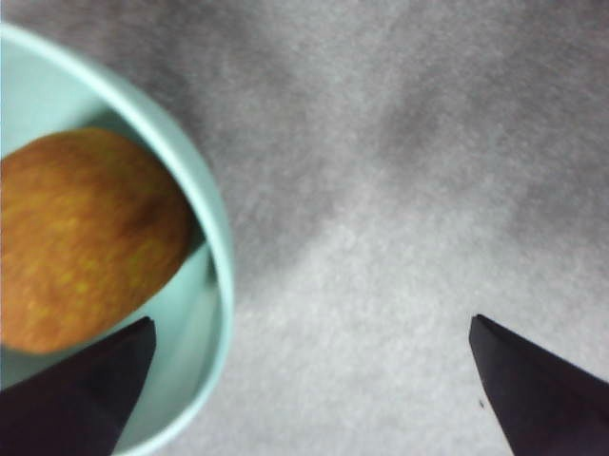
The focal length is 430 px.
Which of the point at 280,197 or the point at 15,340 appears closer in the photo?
the point at 15,340

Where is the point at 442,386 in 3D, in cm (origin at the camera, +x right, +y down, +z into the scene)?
(5.3, 6.5, 17.6)

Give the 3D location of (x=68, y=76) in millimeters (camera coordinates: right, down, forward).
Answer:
(-67, -42, 119)

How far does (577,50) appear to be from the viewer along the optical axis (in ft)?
0.430

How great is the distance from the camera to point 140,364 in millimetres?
114

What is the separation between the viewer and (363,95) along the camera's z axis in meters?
0.137

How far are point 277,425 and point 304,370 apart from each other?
0.103 feet

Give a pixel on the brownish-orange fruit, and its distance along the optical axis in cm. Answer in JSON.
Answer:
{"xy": [81, 238], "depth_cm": 10.7}

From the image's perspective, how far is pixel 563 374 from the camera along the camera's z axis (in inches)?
3.42

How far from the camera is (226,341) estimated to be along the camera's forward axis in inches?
4.00

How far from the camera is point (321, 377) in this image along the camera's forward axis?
0.176 metres

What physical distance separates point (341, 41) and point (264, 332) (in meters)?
0.109

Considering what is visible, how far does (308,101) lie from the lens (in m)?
0.139

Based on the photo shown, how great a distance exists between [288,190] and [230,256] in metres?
0.054

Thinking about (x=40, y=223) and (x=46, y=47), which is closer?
(x=46, y=47)

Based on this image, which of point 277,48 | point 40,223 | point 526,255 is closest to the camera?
point 40,223

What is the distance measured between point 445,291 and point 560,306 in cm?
4.3

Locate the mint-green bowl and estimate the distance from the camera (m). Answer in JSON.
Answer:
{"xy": [221, 267], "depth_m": 0.093}

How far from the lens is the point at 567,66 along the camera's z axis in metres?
0.133
